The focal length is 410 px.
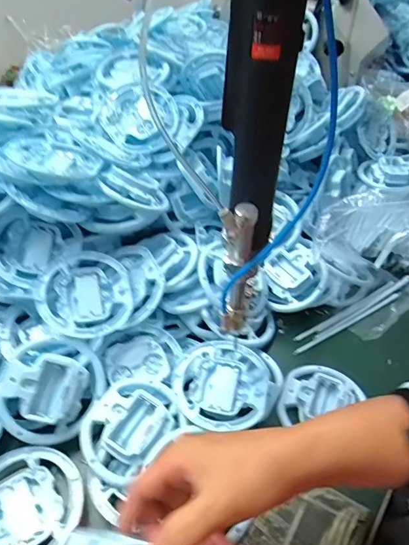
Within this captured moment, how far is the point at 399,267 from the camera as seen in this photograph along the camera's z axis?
0.64 metres

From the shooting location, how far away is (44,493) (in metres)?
0.40

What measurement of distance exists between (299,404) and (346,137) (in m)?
0.48

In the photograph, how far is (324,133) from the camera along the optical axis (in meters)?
0.68

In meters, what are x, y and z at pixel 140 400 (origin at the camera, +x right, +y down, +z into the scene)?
(-0.066, 0.131, 0.423)

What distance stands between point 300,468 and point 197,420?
164mm

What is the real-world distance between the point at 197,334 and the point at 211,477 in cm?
26.1

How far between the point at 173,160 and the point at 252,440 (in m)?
0.39

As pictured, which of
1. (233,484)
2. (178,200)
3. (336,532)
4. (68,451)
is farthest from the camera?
(178,200)

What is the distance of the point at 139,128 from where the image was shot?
557 millimetres

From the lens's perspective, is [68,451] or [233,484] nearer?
[233,484]

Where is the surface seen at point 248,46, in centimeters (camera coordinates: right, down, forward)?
(2.5, -12.9, 22.9)

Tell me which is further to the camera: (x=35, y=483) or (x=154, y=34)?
(x=154, y=34)

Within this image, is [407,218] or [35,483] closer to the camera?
[35,483]

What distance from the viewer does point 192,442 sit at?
284mm

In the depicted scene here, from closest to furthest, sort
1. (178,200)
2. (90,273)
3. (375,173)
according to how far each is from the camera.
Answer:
(90,273)
(178,200)
(375,173)

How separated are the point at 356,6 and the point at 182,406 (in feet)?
2.37

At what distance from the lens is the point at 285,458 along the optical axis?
273mm

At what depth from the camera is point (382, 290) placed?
1.987 feet

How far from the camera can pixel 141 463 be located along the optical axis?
39.2 centimetres

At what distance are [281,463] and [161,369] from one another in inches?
8.92

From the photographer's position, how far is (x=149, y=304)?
1.532ft

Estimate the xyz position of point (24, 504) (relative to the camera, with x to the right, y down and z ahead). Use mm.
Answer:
(-167, 215, 387)
